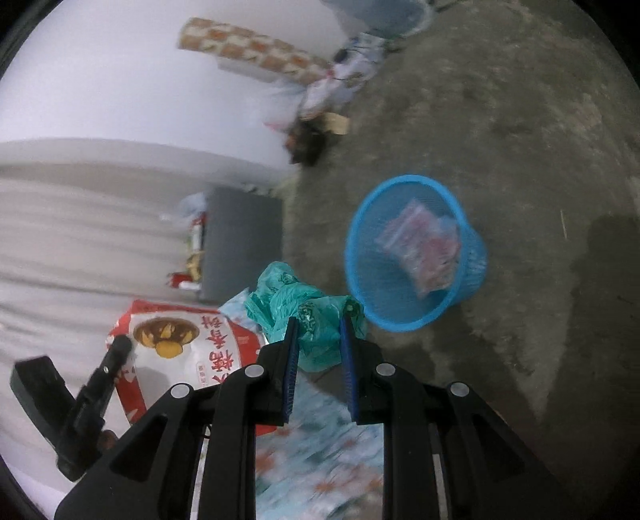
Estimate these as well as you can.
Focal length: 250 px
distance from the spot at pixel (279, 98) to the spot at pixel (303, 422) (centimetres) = 130.6
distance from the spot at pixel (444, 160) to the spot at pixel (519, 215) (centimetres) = 24.1
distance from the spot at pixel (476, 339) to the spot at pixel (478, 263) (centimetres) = 16.7
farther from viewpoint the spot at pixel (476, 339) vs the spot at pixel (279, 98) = spot at pixel (279, 98)
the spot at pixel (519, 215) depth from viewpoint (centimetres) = 36.3
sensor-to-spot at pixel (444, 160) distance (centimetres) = 51.9
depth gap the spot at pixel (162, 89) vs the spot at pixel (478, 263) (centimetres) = 42.0
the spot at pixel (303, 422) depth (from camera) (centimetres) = 30.7
